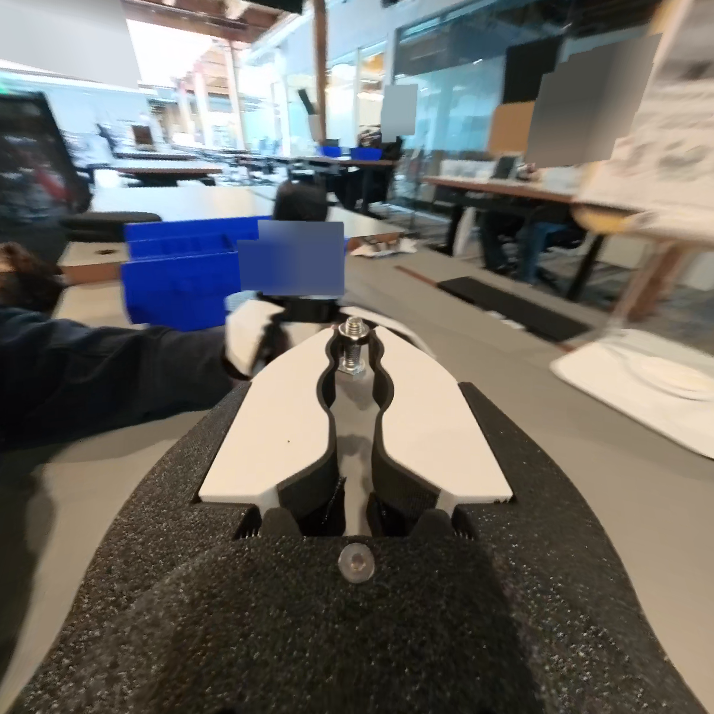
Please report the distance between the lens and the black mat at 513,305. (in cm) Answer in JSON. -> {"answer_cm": 52}
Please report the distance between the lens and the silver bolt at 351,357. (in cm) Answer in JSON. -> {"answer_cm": 14}
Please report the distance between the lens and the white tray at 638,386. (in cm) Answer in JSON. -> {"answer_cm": 34}
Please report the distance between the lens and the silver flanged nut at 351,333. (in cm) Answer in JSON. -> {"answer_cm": 13}
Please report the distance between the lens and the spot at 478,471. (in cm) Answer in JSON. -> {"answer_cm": 7}
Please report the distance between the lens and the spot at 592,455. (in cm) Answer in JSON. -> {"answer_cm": 26}
